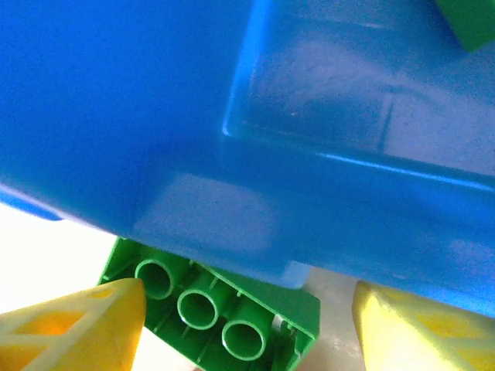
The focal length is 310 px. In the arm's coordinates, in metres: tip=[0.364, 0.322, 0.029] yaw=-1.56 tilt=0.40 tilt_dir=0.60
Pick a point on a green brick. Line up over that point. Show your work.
Green brick: pixel (215, 314)
Where the gripper would land: (250, 294)
Offset right in the picture ≈ -0.009 m
Offset up in the picture ≈ -0.005 m
Picture right, in the arm's axes = (cos(yaw), sin(yaw)) = (cos(-1.56), sin(-1.56)) = (0.011, -1.000)
Picture up, in the arm's axes = (-sin(yaw), cos(yaw)) = (1.000, 0.011)
Move = offset right * picture right + offset up * picture up = -0.009 * (0.011, -1.000) + (-0.005) * (1.000, 0.011) = (-0.005, 0.009) m
Goal = tip + move = (0.364, 0.322) + (-0.005, 0.009) = (0.359, 0.331) m
Distance to move = sqrt((-0.005)^2 + 0.009^2) = 0.010 m
Lined up before the move (within 0.02 m)? 0.010 < 0.02, so yes
